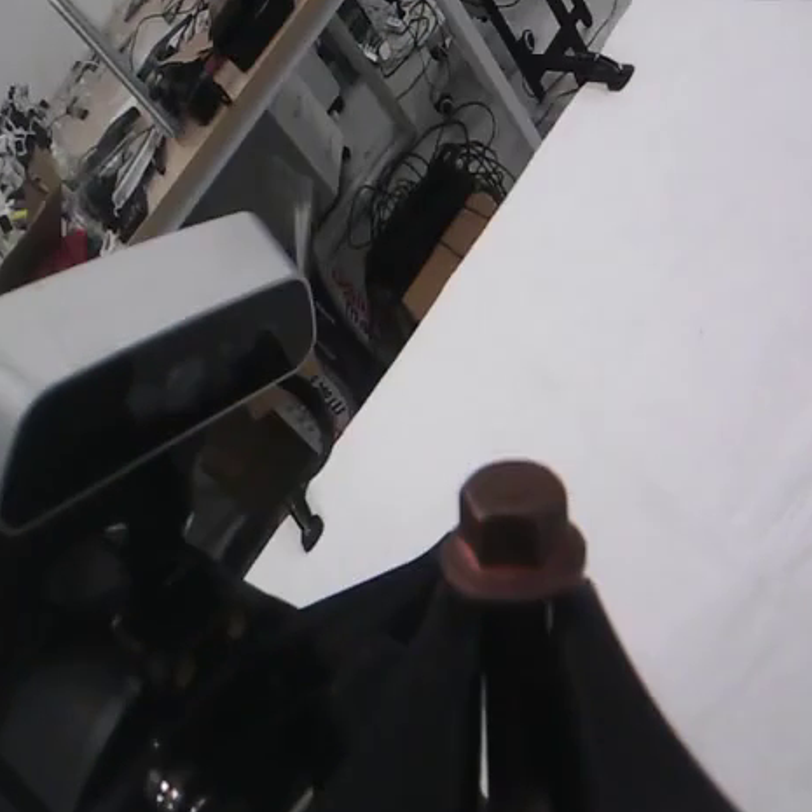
Tell me how wide the copper bolt is.
Answer: About 0.6 inches
How far off is the copper bolt from whoever took this picture?
Answer: About 4.0 inches
